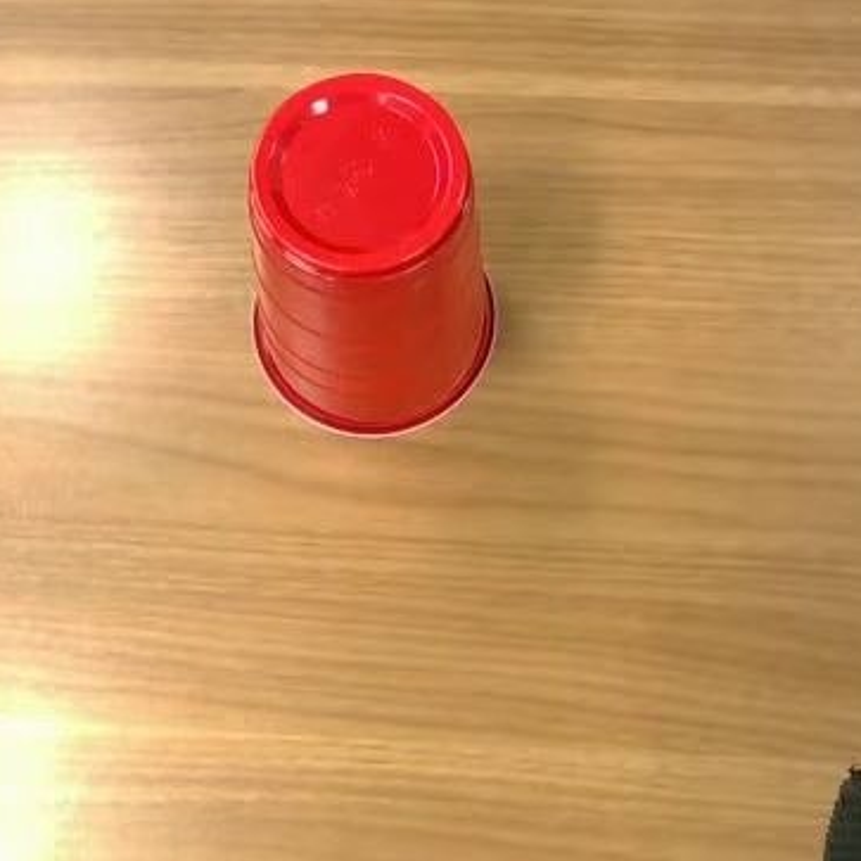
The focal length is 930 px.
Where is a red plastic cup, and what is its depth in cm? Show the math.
Pixel: (373, 304)
Opposite edges: (254, 259), (477, 250)
Size in the image = √((477 - 254)² + (259 - 250)²) = 223 px
Real size ≈ 6.6 cm
Depth = focal length · real size / size in the image = 930 · 6.6 / 223 = 27.5 cm
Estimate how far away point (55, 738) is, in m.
0.34
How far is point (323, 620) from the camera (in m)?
0.34
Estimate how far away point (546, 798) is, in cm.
32.8
